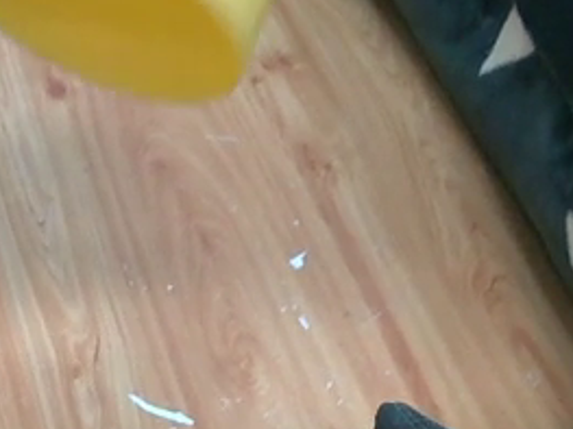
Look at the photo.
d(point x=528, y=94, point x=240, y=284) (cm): 22.4
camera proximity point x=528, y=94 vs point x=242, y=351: point x=242, y=351
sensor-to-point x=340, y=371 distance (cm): 46.4
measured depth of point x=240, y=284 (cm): 47.1
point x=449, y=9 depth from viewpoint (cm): 61.3
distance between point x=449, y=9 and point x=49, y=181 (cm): 30.9
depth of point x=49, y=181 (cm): 45.4
